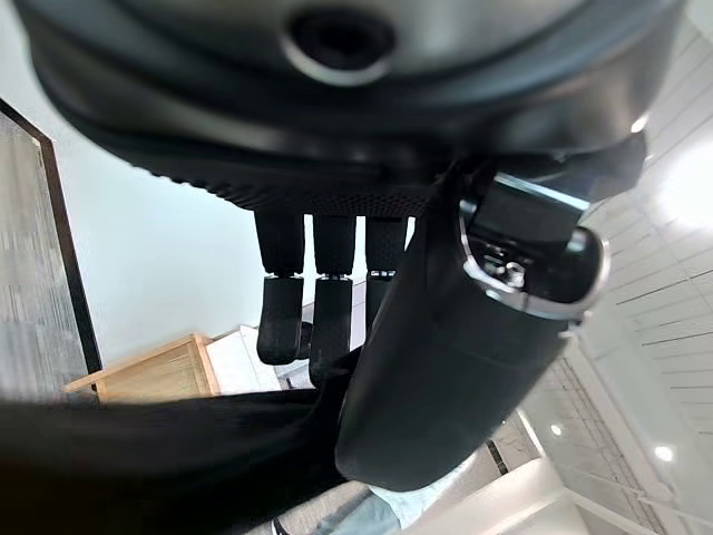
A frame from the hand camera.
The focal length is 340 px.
[request] Find out if the surface at column 374, row 166 is farther than 0.12 metres from the camera
(A) Yes
(B) No
[reply] (B)
[request] Tell me if the surface at column 128, row 489 is farther away than the surface at column 377, row 164.
(A) Yes
(B) No
[reply] (A)
[request] Depth to the surface at column 86, row 62, please.
(A) 0.200 metres
(B) 0.110 metres
(C) 0.362 metres
(D) 0.061 metres
[reply] (D)
[request] What's the depth to the surface at column 480, row 291?
(A) 0.032 metres
(B) 0.016 metres
(C) 0.064 metres
(D) 0.008 metres
[reply] (C)
[request] what is distance of the surface at column 535, row 41 to the camera
(A) 0.033 metres
(B) 0.055 metres
(C) 0.092 metres
[reply] (B)
[request] Looking at this photo, what's the depth of the surface at column 538, row 206?
(A) 0.066 metres
(B) 0.403 metres
(C) 0.121 metres
(D) 0.220 metres
[reply] (A)
